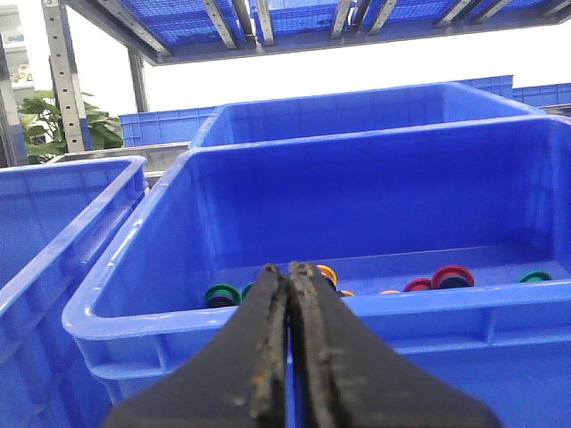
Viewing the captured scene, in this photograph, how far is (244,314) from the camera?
0.297 ft

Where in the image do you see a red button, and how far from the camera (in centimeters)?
(452,275), 40.8 centimeters

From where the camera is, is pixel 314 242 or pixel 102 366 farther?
pixel 314 242

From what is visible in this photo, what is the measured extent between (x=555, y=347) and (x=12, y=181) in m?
0.540

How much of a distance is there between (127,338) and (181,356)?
0.090ft

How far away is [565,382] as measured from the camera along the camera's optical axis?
0.762ft

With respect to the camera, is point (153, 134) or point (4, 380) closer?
point (4, 380)

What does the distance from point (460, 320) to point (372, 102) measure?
0.643 metres

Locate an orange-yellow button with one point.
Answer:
(326, 272)

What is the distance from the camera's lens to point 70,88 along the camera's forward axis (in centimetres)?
131.8

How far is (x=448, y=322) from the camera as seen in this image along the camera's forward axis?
0.212 metres

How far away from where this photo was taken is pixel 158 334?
21.0cm

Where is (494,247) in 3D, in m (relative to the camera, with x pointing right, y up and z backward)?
(0.256, -0.065, -0.541)

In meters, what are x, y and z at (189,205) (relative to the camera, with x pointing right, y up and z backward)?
(-0.102, -0.012, -0.462)

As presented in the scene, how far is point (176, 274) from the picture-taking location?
387 millimetres

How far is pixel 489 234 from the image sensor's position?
539mm

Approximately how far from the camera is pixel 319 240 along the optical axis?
54.0cm

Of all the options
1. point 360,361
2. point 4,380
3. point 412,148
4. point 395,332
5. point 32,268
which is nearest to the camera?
point 360,361

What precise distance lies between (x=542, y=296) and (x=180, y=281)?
0.951ft
